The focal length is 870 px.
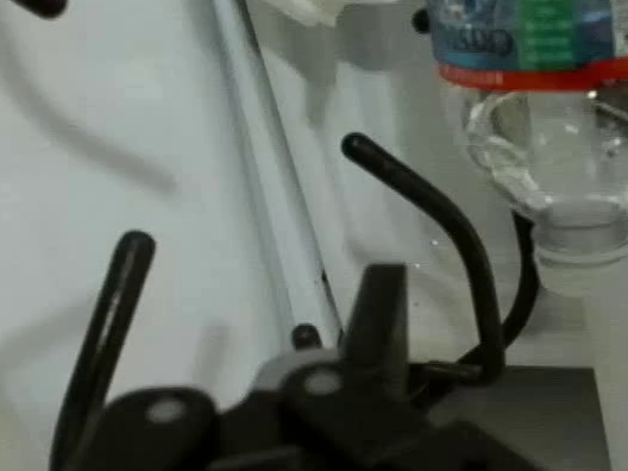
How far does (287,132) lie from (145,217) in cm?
5.8

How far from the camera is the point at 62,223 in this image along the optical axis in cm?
26.6

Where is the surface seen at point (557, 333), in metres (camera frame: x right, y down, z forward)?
(0.083, 0.034, 0.292)

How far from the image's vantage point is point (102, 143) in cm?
27.1

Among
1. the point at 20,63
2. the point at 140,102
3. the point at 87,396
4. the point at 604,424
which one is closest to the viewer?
the point at 87,396

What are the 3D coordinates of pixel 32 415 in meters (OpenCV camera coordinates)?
(-0.078, 0.051, 0.269)

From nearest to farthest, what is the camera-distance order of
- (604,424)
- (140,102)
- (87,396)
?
(87,396) → (140,102) → (604,424)

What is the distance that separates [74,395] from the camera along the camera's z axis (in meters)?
0.170

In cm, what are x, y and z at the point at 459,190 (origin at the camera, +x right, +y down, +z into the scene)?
(4.9, -1.5, 29.2)

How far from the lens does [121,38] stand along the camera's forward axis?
0.888 ft

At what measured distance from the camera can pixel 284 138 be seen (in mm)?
316

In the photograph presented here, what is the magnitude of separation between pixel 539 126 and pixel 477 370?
0.098 metres

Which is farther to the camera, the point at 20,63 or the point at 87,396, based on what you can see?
the point at 20,63

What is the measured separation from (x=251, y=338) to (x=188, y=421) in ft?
0.673

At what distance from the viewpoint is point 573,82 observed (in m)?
0.176

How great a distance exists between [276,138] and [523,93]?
0.144m

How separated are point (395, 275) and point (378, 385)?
35mm

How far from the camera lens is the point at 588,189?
7.60 inches

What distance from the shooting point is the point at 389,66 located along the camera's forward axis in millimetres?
283

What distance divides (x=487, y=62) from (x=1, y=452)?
182 millimetres

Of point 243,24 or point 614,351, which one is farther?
point 243,24

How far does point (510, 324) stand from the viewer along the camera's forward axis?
0.965 ft

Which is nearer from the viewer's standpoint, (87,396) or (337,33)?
(87,396)
